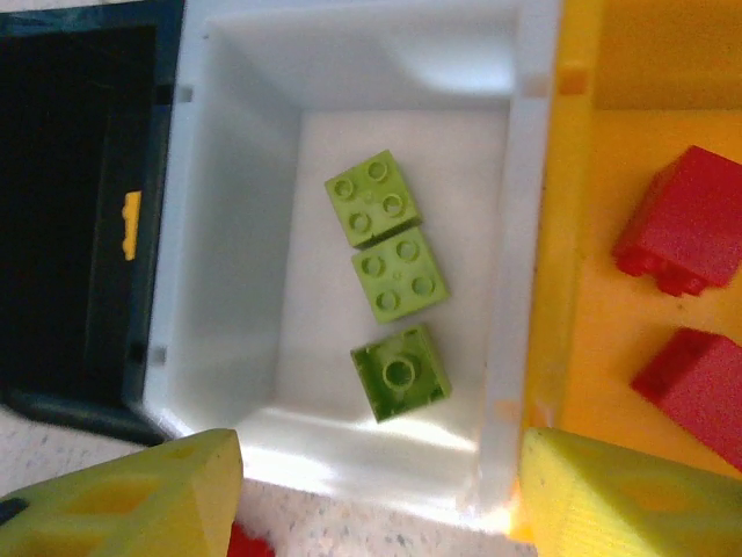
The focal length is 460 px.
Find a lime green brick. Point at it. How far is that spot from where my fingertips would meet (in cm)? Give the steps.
Where the fingertips would meet: at (379, 451), depth: about 9.3 cm
Lime green brick: at (375, 205), depth: about 19.3 cm
Forward = object depth - fingertip depth = 19.3 - 9.3 = 10.0 cm
Right of the fingertips: about 0.0 cm
Down from the fingertips: about -6.7 cm
Distance = sqrt(forward^2 + right^2 + down^2) = sqrt(10.0^2 + 0.0^2 + (-6.7)^2) = 12.0 cm
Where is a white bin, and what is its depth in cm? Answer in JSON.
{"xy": [295, 89], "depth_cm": 19.7}
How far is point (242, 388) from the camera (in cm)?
19.5
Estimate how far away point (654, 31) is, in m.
0.13
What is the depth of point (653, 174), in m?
0.18
